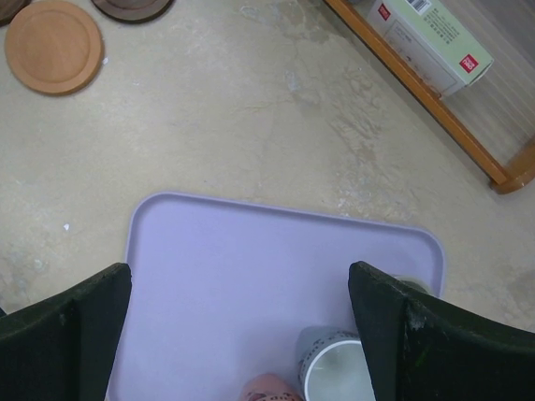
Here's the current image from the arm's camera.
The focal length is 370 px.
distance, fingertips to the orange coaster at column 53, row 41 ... 328 mm.
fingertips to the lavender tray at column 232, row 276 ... 209 mm.
